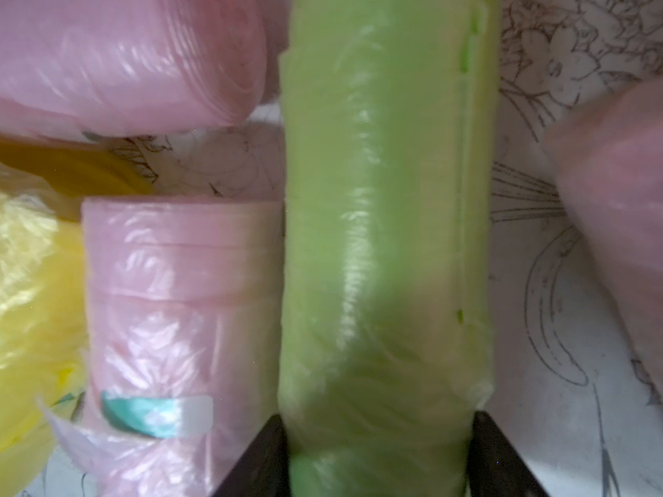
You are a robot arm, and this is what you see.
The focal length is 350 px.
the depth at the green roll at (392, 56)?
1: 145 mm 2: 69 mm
2
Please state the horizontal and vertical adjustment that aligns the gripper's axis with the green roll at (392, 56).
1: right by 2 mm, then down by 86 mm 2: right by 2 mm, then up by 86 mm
2
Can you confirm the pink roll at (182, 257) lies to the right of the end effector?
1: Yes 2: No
2
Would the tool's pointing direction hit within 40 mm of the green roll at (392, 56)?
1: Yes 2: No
2
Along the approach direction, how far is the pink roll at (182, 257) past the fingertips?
12 mm.
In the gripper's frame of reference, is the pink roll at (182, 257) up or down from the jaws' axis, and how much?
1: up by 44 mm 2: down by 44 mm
1
